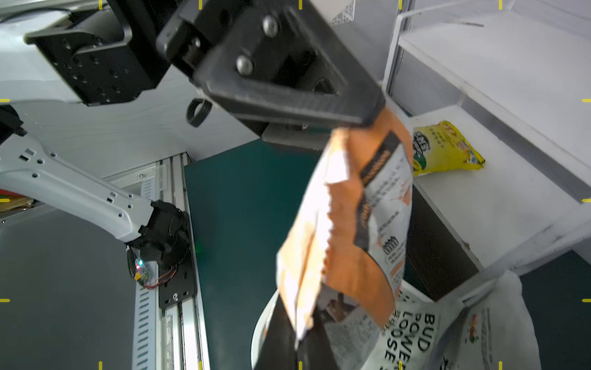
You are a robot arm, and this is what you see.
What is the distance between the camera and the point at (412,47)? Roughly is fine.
340 mm.

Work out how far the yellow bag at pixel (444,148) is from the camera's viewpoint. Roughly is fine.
Approximately 406 mm.

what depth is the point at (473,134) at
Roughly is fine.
Somewhere near 480 mm.

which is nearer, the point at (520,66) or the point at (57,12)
Pretty sure it's the point at (57,12).

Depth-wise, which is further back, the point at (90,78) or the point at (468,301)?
The farther one is the point at (468,301).

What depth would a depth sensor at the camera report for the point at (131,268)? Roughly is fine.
Maybe 491 mm.

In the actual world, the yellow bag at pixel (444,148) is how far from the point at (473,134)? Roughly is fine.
I'd say 134 mm.

